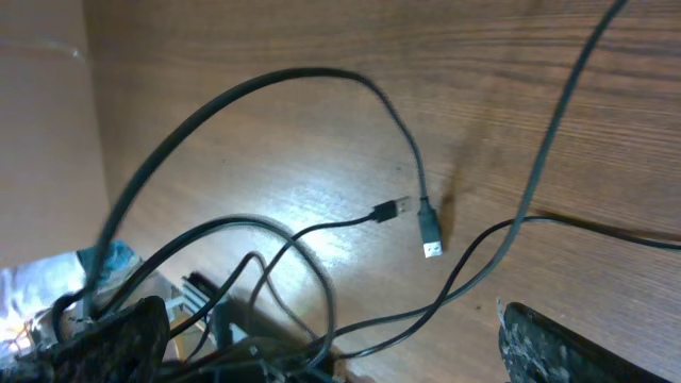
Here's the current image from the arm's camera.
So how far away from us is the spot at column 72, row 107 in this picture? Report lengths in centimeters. 67.1
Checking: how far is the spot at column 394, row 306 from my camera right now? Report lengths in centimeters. 31.3
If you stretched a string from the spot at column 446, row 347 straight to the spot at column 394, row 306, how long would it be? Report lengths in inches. 2.1
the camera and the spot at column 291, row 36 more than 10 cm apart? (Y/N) Y
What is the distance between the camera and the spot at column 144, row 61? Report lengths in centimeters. 52.5
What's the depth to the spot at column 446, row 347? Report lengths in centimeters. 28.7
